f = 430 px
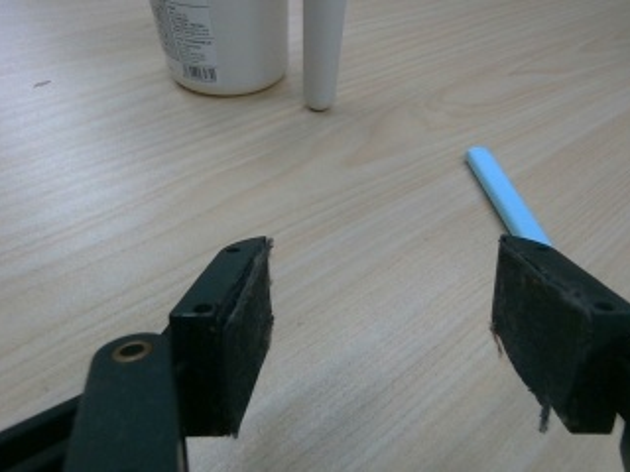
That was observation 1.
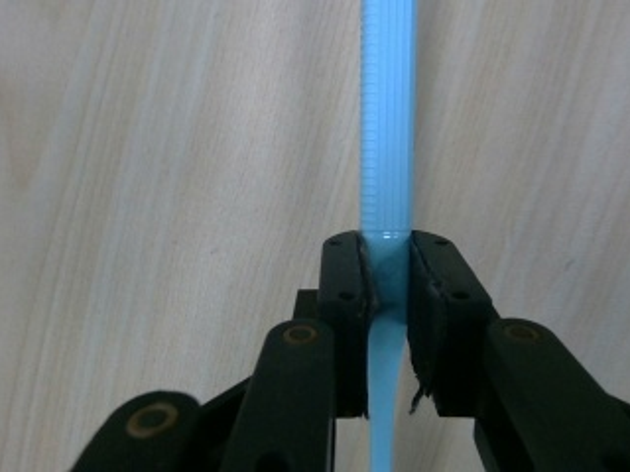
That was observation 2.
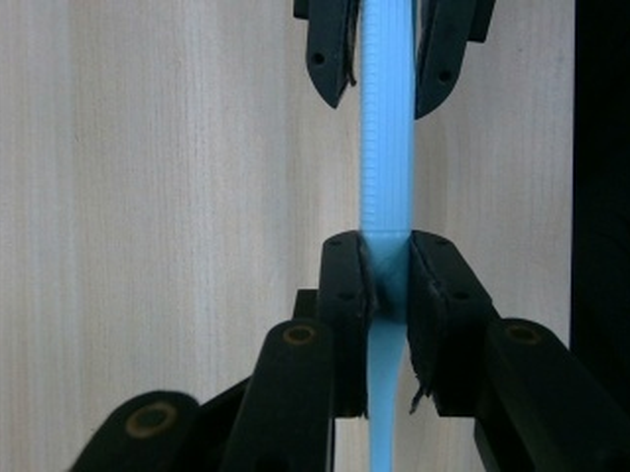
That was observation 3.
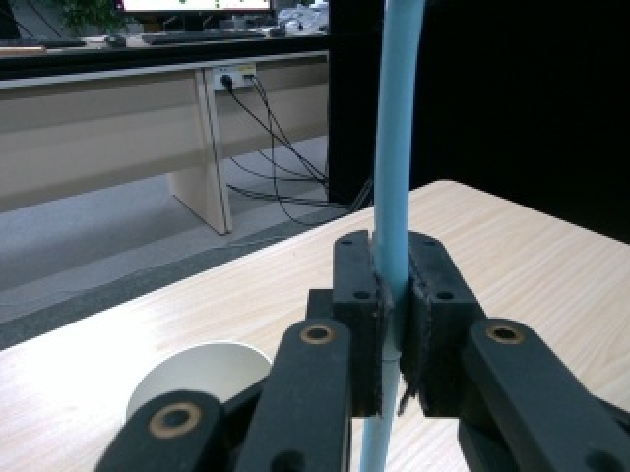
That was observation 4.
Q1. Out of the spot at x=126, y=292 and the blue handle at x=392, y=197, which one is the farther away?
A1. spot at x=126, y=292

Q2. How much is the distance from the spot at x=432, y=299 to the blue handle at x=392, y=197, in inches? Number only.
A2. 0.9

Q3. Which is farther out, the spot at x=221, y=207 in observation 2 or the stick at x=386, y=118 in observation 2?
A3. spot at x=221, y=207 in observation 2

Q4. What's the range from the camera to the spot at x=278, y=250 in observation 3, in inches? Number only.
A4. 6.5

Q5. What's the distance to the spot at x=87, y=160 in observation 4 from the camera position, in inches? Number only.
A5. 56.9

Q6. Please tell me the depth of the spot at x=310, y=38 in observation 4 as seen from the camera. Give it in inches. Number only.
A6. 49.9

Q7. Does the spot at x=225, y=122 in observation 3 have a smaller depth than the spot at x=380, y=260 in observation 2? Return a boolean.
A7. False

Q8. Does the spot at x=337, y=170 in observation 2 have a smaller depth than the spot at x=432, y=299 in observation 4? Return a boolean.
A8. False

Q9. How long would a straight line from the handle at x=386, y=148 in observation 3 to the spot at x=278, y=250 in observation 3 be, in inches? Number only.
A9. 3.5

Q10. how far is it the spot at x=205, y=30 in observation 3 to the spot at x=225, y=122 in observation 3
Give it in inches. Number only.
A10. 1.4

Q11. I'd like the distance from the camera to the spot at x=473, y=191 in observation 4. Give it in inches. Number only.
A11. 25.8

